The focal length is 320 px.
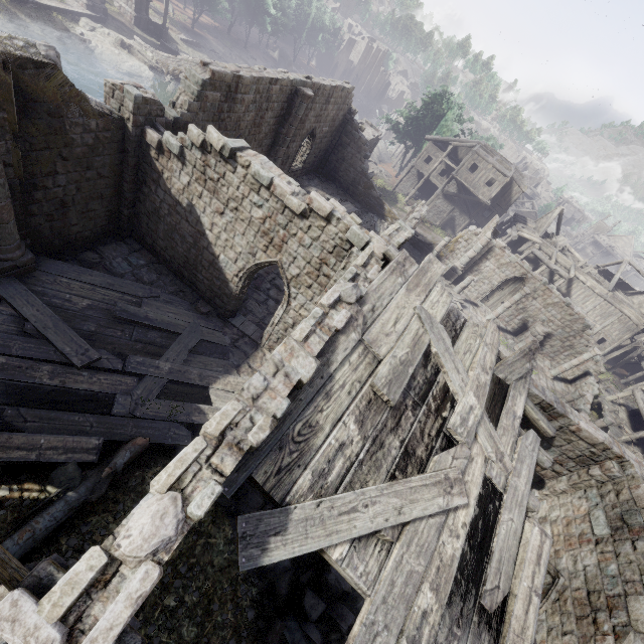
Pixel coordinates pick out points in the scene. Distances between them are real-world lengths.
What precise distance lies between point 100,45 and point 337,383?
4407 centimetres

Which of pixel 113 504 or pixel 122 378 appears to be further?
pixel 122 378

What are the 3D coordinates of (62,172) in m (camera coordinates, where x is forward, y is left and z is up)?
(10.08, 8.11, 4.68)

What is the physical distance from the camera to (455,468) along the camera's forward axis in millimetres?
6488

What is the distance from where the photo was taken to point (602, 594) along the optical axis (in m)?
8.05

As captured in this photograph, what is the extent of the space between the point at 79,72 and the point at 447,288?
125ft

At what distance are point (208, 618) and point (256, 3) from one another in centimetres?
7605

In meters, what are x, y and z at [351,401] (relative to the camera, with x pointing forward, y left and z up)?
(6.31, -0.58, -1.57)

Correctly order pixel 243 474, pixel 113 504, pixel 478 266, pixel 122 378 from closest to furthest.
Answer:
pixel 243 474
pixel 113 504
pixel 122 378
pixel 478 266

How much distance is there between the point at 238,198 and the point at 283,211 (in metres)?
1.71

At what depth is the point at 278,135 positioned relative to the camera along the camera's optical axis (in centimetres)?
1886

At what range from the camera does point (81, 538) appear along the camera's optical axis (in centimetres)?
758

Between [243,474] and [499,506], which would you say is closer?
[243,474]

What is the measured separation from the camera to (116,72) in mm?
32031

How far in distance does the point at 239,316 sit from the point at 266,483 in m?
10.1

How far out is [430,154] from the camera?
127 feet

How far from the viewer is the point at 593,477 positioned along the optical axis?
387 inches

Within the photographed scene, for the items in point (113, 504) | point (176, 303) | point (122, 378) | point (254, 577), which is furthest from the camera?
point (176, 303)

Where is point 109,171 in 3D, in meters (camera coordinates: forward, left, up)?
(11.42, 7.55, 5.34)

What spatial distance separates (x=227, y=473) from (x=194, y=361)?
8.55 metres

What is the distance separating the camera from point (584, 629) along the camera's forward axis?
7895 millimetres

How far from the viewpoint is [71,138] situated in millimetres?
9656

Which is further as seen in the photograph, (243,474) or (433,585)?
(433,585)
